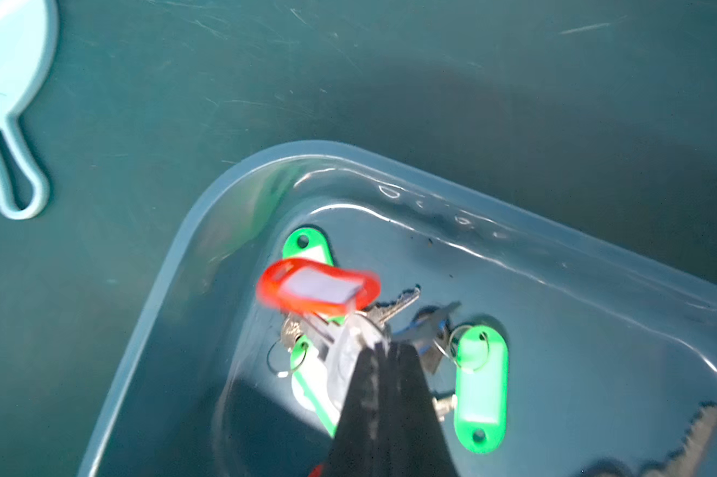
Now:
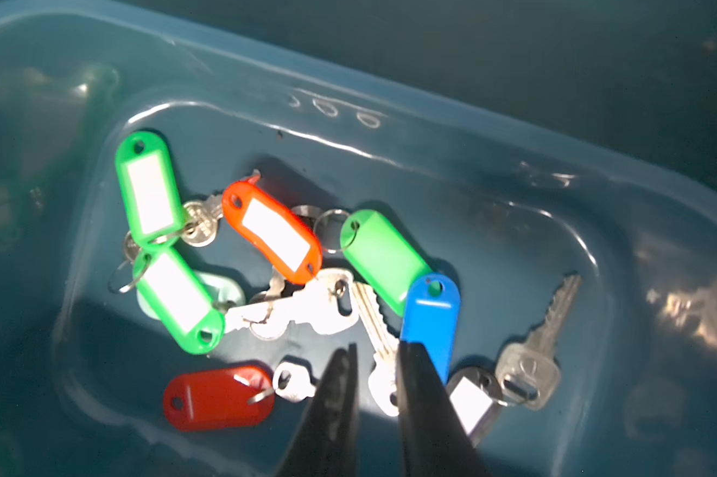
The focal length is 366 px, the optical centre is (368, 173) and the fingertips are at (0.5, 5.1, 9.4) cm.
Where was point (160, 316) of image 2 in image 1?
[315, 408]
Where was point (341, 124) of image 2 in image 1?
[490, 241]
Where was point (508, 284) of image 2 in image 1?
[646, 408]
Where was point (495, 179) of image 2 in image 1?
[631, 304]
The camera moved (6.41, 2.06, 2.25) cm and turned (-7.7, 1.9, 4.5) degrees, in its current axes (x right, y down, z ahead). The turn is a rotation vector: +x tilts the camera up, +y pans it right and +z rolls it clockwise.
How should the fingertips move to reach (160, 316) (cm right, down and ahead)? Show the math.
Match in image 1: (315, 408)
Lens distortion: small
With the camera's turn undone = (315, 408) rotated by (7.7, -1.9, -4.5) degrees = (322, 348)
Shift in x = 322 - 160 = 162 px
Pixels from centre = 322 - 368 = -46 px
Depth = (focal length · move right - pixels from centre · move ahead) / shift = (366 · 6.41 - (-46) · 2.25) / 162 = (2346.06 - (-103.5)) / 162 = 2449.56 / 162 = 15.1 cm
Right of the camera ≈ -8.6 cm
Down from the camera ≈ 5.6 cm
Offset = (right, down, depth) - fingertips = (-8.6, 5.6, 15.1) - (0.5, 5.1, 9.4) = (-9.1, 0.5, 5.7) cm
Between the fingers? no
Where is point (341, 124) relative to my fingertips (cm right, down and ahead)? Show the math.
Match in image 1: (490, 241)
Lens distortion: small
With the camera's turn undone = (490, 241) rotated by (7.7, -1.9, -4.5) degrees = (478, 182)
Shift in x = 478 - 341 = 137 px
Pixels from centre = 478 - 368 = 110 px
Depth = (focal length · move right - pixels from centre · move ahead) / shift = (366 · 6.41 - 110 · 2.25) / 137 = (2346.06 - 247.5) / 137 = 2098.56 / 137 = 15.3 cm
Right of the camera ≈ -1.1 cm
Down from the camera ≈ -1.9 cm
Offset = (right, down, depth) - fingertips = (-1.1, -1.9, 15.3) - (0.5, 5.1, 9.4) = (-1.6, -7.0, 5.9) cm
Between the fingers? no
